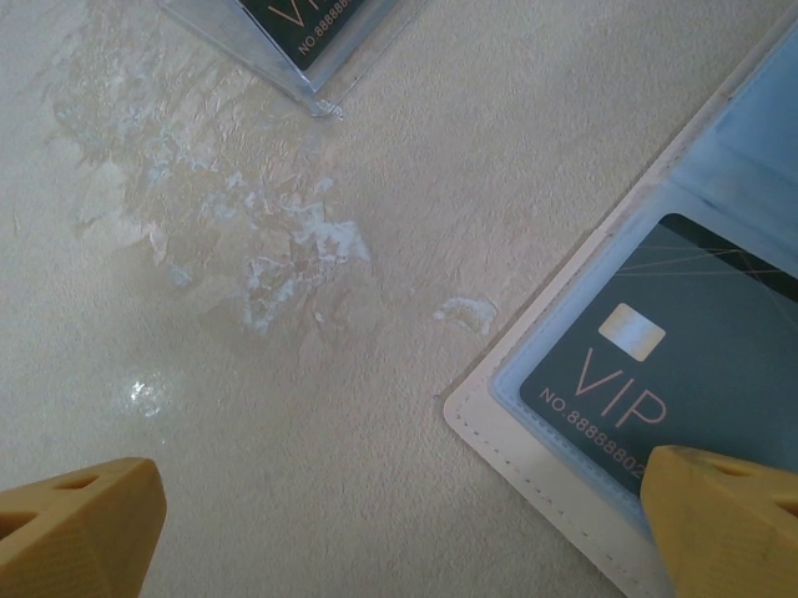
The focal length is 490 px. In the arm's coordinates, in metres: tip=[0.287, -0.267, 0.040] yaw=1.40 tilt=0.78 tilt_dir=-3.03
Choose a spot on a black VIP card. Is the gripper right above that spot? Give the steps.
Black VIP card: pixel (680, 355)
Going straight down, the gripper lands at: (425, 467)
Gap right in the image ≈ 0.057 m
Gap up in the image ≈ 0.023 m
Image right, in the arm's axes = (cos(yaw), sin(yaw)) = (cos(1.40), sin(1.40)) = (0.170, 0.985)
Image up, in the arm's axes = (-sin(yaw), cos(yaw)) = (-0.985, 0.170)
Move = gap right × image right + gap up × image up = 0.057 × (0.170, 0.985) + 0.023 × (-0.985, 0.170) = (-0.013, 0.060) m
New position = tip + move = (0.287, -0.267) + (-0.013, 0.060) = (0.274, -0.207) m
Distance to move = √((-0.013)² + 0.060²) = 0.061 m
Lined up (within 0.02 m)? 0.061 ≥ 0.02, so no
